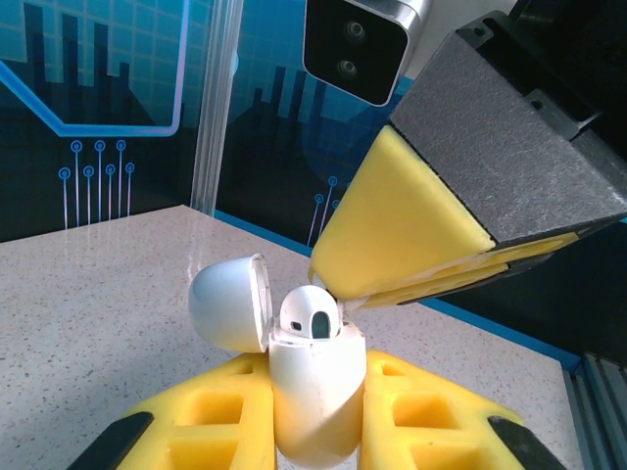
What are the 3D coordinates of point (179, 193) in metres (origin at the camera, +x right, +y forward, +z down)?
(-0.269, 0.765, -0.083)

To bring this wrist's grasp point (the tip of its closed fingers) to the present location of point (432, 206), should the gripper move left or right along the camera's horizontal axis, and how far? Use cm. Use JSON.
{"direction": "right", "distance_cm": 2.4}

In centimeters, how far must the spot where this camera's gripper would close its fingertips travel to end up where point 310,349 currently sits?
2.5

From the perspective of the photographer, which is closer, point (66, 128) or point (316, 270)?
point (316, 270)

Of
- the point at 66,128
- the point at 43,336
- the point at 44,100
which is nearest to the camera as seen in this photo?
the point at 43,336

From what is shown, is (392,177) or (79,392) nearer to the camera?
(392,177)

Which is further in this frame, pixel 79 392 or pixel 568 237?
pixel 79 392

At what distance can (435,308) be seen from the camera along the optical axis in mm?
611

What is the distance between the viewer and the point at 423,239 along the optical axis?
0.083 meters

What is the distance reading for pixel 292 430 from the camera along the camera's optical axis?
0.241 ft

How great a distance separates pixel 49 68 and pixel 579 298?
0.792 m

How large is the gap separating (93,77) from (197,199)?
307 millimetres

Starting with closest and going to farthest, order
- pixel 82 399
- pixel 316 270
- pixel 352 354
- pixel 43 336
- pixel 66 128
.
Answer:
1. pixel 352 354
2. pixel 316 270
3. pixel 82 399
4. pixel 43 336
5. pixel 66 128

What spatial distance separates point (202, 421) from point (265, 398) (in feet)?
0.040

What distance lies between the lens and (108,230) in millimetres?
600

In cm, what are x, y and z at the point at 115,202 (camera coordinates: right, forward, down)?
(-33.5, 64.0, -5.4)

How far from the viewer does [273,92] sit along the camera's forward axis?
702 millimetres

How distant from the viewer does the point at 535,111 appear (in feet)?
0.284

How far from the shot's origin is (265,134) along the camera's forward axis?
727mm

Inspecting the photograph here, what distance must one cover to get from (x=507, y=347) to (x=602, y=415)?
0.121 meters

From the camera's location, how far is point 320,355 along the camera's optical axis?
72 mm

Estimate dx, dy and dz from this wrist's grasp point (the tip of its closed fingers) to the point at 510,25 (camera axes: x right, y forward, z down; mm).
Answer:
(50, 6, -89)

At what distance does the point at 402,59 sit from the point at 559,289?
1.801 ft

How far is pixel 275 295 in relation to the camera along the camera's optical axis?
1.728ft

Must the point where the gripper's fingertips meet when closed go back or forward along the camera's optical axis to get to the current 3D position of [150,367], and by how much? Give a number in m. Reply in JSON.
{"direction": "forward", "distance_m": 0.263}

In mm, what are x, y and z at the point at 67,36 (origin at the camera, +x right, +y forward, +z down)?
(-323, 495, -259)

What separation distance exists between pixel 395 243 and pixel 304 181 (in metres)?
0.638
